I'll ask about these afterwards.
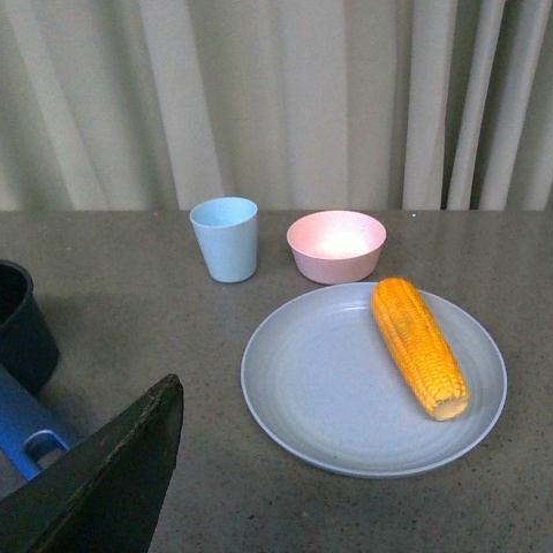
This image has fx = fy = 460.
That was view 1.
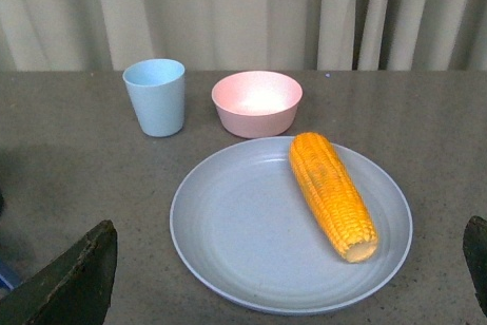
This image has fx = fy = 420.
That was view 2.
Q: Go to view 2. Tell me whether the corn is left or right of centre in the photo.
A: right
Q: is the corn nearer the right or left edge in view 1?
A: right
